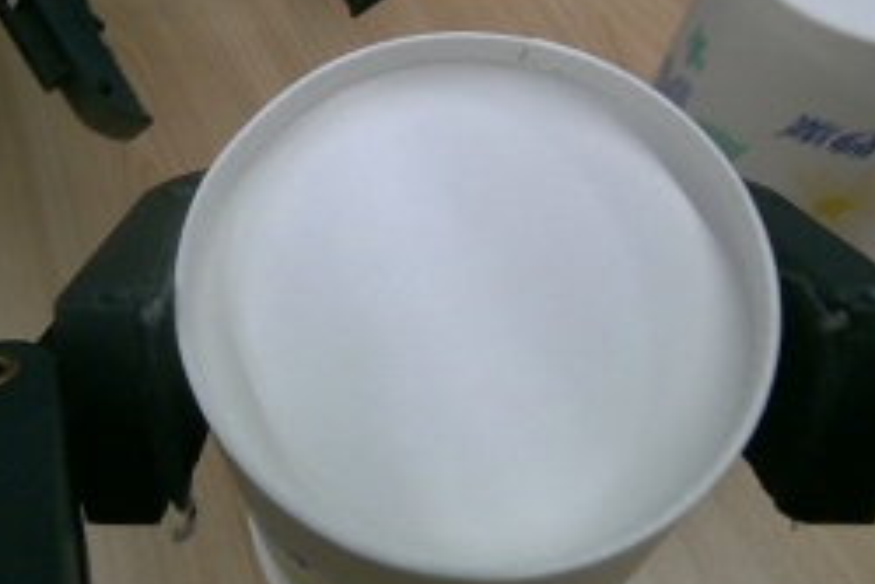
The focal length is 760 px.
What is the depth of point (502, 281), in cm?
7.7
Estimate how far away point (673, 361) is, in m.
0.071
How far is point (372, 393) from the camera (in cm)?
7.1
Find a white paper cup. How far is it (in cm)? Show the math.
Position in the image: (474, 323)
Edge pixels: (176, 316), (778, 316)
Span in the image = 778 - 176 = 602 px
Actual span ≈ 5.6 cm
Depth = focal length · actual span / span in the image = 760 · 5.6 / 602 = 7.1 cm
